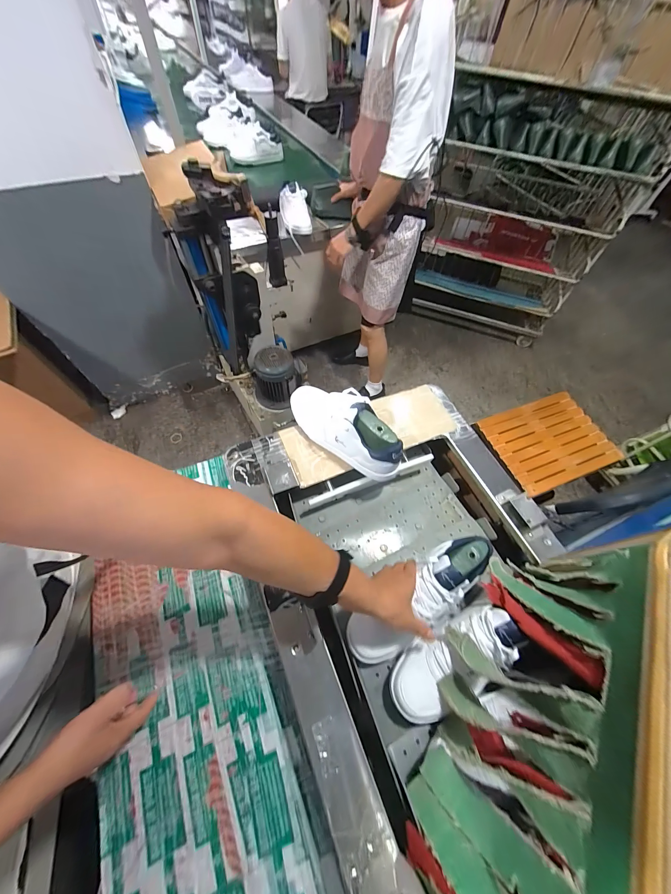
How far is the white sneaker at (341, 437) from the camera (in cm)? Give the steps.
Edge pixels: (295, 390), (401, 461)
Physical size across the view ≈ 28.4 cm
Size in pixels = sqrt((401 - 295)^2 + (461 - 390)^2) = 128 px
Focal length ≈ 300 px
Depth = focal length * physical size / size in pixels = 300 * 28.4 / 128 = 66.6 cm
